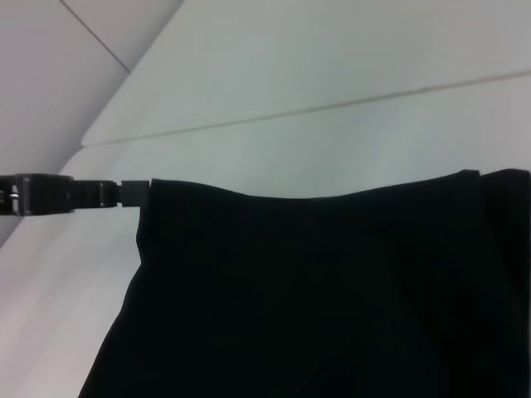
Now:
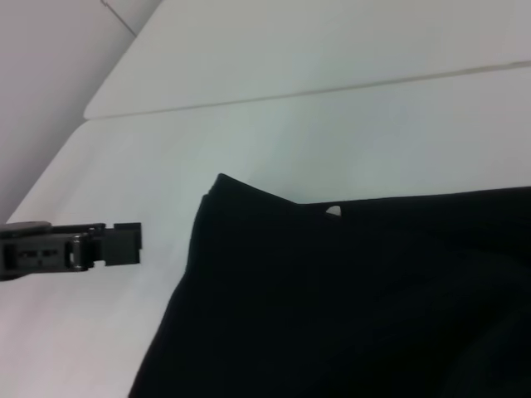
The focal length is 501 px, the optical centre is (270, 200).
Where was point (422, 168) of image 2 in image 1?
[347, 173]
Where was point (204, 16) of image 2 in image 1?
[188, 52]
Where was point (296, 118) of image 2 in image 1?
[256, 137]
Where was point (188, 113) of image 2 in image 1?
[169, 136]
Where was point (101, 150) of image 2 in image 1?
[94, 172]
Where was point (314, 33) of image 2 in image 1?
[276, 66]
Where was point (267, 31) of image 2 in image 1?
[238, 65]
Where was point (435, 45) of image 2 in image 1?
[366, 73]
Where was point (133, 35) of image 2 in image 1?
[127, 71]
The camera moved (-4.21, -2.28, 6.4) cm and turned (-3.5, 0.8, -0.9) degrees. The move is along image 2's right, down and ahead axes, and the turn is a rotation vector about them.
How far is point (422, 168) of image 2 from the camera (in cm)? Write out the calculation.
Same point in image 1: (347, 173)
Lens distortion: small
With the camera's turn undone = (347, 173) rotated by (3.5, -0.8, 0.9) degrees = (341, 143)
Parallax in x = 341 - 422 = -81 px
Pixels from centre = 341 - 270 = 71 px
Depth = (focal length × move right - pixels from centre × move ahead) / parallax = (501 × (-4.21) - 71 × 6.4) / (-81) = (-2109.21 - 454.4) / (-81) = -2563.61 / (-81) = 31.6 cm
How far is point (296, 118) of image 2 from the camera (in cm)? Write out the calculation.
Same point in image 1: (256, 137)
Lens distortion: small
With the camera's turn undone = (256, 137) rotated by (3.5, -0.8, 0.9) degrees = (250, 105)
Parallax in x = 250 - 296 = -46 px
Pixels from centre = 250 - 270 = -20 px
Depth = (focal length × move right - pixels from centre × move ahead) / parallax = (501 × (-4.21) - (-20) × 6.4) / (-46) = (-2109.21 - (-128)) / (-46) = -1981.21 / (-46) = 43.1 cm
